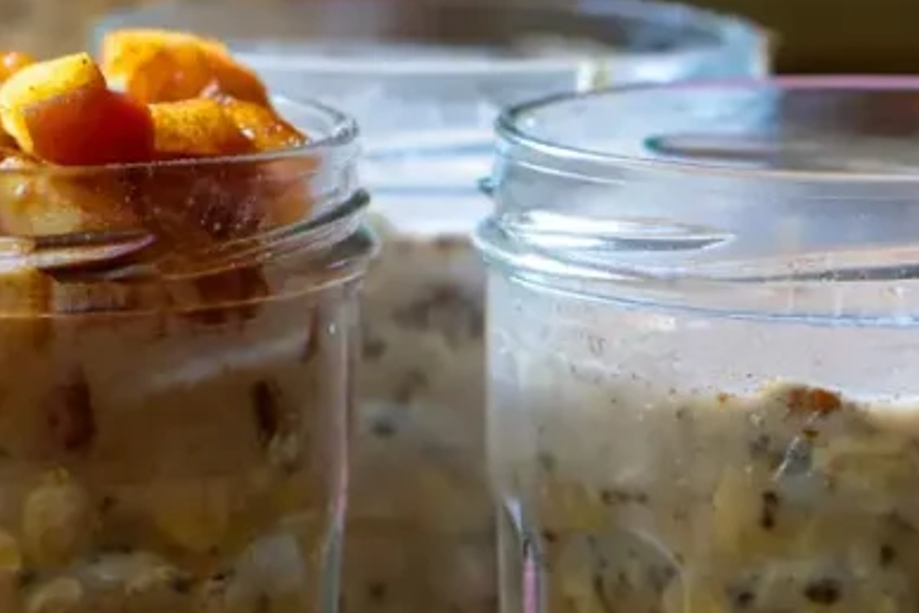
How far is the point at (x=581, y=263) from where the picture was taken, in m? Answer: 0.55 m
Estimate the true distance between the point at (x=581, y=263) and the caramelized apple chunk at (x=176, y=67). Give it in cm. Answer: 5 cm
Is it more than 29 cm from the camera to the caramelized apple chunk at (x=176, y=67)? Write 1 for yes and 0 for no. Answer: 1
